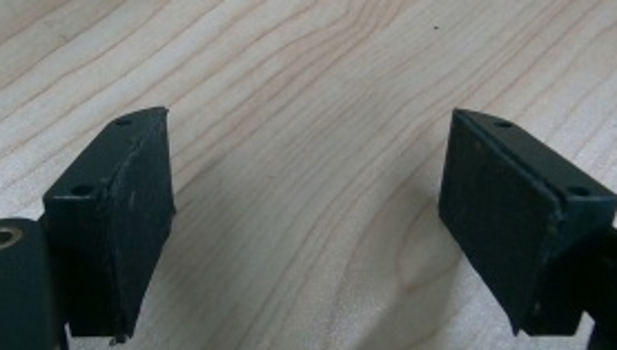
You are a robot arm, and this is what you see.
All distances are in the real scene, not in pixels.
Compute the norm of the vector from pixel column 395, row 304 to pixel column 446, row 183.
About 1.1 inches, straight-line.
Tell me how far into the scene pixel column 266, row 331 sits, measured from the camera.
Its depth is about 3.8 inches.
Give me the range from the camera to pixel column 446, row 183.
4.1 inches, roughly.
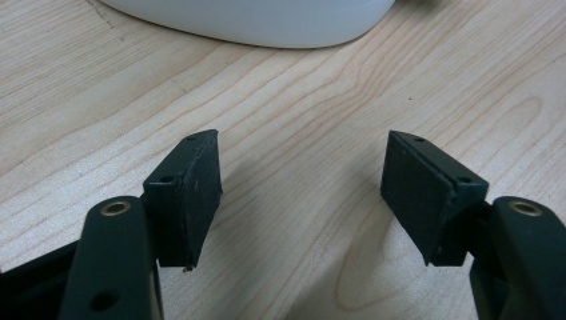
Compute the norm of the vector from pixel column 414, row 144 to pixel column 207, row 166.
About 2.4 inches, straight-line.
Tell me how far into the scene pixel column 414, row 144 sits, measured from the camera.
Its depth is about 3.2 inches.
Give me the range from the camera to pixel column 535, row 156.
4.6 inches, roughly.
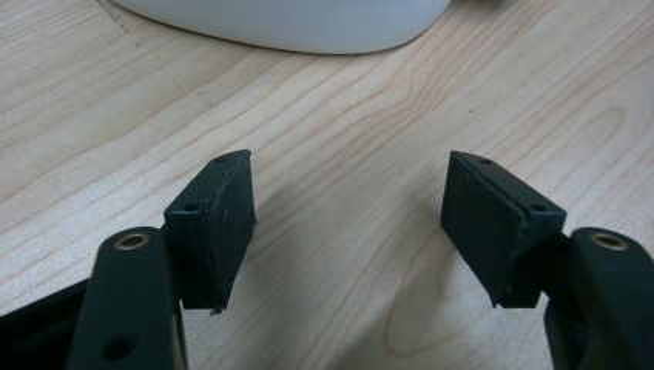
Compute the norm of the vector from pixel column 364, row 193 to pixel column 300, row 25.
About 2.8 inches, straight-line.
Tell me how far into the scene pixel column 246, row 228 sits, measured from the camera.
Its depth is about 3.6 inches.
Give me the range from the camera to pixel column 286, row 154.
4.6 inches, roughly.
